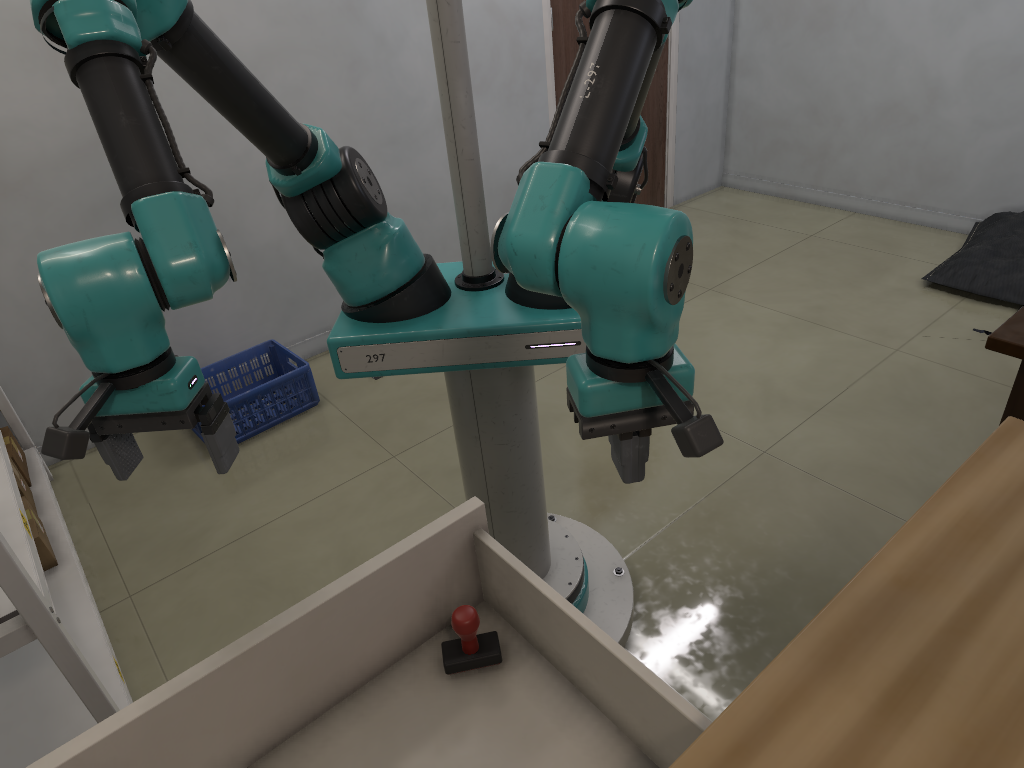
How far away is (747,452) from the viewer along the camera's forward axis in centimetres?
204.1

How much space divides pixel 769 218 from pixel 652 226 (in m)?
3.486

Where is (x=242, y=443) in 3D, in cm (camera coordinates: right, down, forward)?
(-91.0, 20.1, 232.4)

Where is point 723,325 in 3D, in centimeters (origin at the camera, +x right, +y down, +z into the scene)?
(83.0, -23.0, 270.3)

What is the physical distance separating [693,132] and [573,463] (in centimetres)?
251.9

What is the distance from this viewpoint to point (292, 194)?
1043 millimetres

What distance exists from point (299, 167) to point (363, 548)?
1145 mm

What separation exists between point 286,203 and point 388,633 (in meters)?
0.670

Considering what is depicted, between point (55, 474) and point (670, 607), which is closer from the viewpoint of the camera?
point (670, 607)

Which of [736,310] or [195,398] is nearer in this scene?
[195,398]

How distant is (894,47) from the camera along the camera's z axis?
3145 mm

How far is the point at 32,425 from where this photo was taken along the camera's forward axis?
2246 millimetres

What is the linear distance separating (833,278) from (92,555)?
2912mm

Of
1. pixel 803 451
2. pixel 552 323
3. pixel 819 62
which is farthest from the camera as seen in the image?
pixel 819 62

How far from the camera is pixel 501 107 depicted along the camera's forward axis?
295.0 centimetres

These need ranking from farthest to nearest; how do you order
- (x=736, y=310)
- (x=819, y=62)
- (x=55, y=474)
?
1. (x=819, y=62)
2. (x=736, y=310)
3. (x=55, y=474)

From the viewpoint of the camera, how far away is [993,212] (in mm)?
3104

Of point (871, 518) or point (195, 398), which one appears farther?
point (871, 518)

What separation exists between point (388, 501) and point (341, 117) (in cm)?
144.2

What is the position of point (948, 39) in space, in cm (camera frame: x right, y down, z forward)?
(188.4, -148.7, 297.3)

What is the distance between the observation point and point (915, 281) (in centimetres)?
286.7

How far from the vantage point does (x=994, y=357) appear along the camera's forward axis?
92.19 inches

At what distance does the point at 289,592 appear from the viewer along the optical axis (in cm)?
174.6
